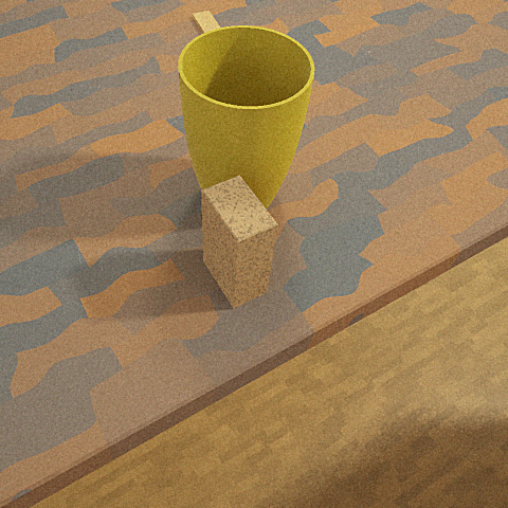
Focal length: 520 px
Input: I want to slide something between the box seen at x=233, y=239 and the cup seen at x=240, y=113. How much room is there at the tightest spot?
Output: Approximately 0.014 metres
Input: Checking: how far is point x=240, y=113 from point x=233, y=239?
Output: Approximately 0.072 metres
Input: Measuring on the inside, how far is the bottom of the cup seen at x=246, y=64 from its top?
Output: Approximately 0.114 metres
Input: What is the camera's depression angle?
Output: Approximately 55°
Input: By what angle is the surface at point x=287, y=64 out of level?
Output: Approximately 89°
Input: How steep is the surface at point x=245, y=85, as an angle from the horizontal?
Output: Approximately 86°
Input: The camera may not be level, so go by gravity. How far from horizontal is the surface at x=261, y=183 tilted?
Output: Approximately 82°
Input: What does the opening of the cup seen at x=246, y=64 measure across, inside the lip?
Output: Approximately 0.079 metres
